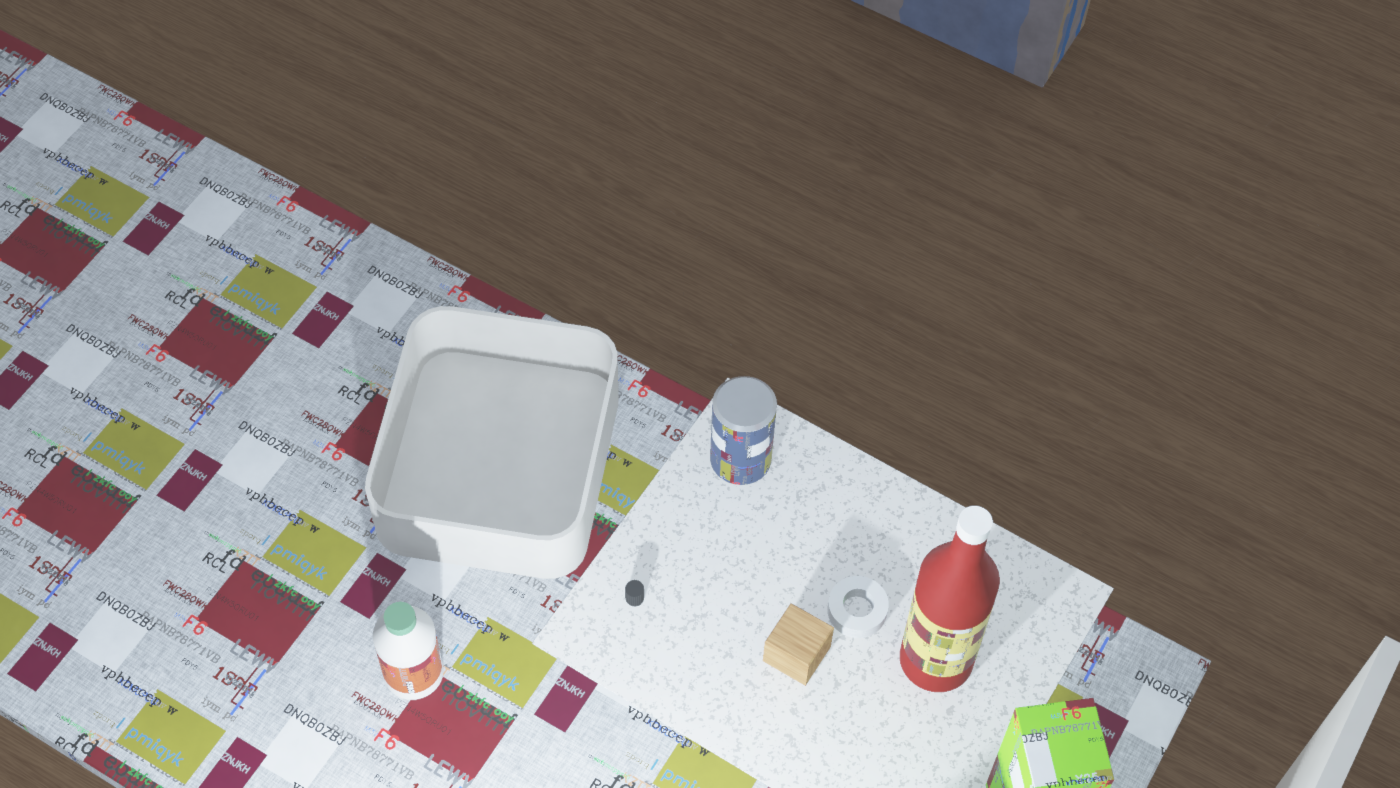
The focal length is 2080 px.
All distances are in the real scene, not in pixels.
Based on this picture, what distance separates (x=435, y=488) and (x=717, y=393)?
1.058 feet

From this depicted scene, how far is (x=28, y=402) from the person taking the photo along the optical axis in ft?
7.363

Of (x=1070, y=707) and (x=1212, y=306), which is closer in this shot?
(x=1070, y=707)

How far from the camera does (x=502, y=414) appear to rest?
7.361 feet

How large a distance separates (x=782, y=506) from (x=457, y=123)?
5.134ft

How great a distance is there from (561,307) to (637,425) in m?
1.148

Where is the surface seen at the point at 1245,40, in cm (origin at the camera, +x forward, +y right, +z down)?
(368.4, 96.8, -62.8)

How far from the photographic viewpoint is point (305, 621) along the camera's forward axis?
6.946ft

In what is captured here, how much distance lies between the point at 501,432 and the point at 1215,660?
1331 mm

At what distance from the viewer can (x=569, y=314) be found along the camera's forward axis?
336.0cm

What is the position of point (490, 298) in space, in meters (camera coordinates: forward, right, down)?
(2.324, -0.235, -0.107)

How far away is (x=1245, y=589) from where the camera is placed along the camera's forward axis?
10.260 feet

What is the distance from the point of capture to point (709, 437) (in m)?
2.236

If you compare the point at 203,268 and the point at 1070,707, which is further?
the point at 203,268

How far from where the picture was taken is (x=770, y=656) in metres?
2.080

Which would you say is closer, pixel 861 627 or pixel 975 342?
pixel 861 627

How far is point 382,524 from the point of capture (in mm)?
2110
